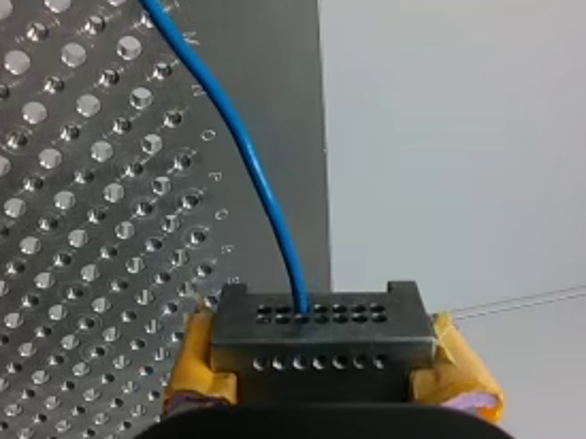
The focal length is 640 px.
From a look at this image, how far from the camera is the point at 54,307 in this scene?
304 millimetres

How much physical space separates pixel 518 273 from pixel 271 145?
1.11 m

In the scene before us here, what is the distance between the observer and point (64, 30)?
0.772ft

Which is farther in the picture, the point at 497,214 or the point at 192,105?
the point at 497,214

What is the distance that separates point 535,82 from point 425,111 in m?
0.19

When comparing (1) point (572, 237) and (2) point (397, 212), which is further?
(1) point (572, 237)

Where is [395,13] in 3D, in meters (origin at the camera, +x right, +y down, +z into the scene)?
(0.142, -0.284, 0.900)

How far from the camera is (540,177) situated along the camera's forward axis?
1142 millimetres

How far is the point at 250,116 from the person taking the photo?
10.49 inches

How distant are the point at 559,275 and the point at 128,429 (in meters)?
1.14

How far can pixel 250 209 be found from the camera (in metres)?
0.29

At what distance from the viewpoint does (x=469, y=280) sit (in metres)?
1.26

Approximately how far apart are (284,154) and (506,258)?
1057 millimetres

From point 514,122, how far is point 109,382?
2.933ft

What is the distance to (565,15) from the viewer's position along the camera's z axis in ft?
3.18

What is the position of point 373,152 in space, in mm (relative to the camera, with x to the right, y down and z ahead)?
(131, -108, 1035)

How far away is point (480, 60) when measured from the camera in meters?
0.98

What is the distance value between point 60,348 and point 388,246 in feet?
2.94

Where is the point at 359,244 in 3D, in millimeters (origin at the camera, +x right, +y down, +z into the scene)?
(119, 44, 1149)

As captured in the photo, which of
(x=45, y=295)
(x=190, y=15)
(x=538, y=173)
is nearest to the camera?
(x=190, y=15)

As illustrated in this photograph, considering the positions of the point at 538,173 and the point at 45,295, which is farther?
the point at 538,173

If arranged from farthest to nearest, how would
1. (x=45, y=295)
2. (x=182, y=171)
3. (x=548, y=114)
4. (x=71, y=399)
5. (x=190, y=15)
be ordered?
(x=548, y=114), (x=71, y=399), (x=45, y=295), (x=182, y=171), (x=190, y=15)

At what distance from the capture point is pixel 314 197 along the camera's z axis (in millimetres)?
294
